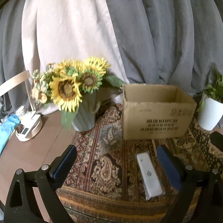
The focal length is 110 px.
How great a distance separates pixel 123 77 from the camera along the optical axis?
0.463 m

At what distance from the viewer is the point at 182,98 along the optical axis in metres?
0.332

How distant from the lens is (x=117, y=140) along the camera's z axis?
355 millimetres

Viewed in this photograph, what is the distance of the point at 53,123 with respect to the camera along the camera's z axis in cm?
47.0

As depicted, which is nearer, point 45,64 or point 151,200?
point 151,200

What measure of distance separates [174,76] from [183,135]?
0.249m

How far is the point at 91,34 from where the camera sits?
323mm

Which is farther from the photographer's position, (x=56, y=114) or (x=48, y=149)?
(x=56, y=114)

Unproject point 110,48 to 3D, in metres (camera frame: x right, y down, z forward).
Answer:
(-0.008, -0.256, 0.376)

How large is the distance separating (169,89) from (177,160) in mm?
374

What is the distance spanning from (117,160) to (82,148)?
127 millimetres

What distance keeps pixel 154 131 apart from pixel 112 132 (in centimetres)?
15.6

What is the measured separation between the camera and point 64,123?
0.287 metres

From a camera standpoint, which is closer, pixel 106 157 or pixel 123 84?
pixel 106 157

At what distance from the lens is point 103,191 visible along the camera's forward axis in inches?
8.26

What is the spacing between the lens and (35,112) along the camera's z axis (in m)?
0.468

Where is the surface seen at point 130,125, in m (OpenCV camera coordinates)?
(0.056, 0.042, 0.310)
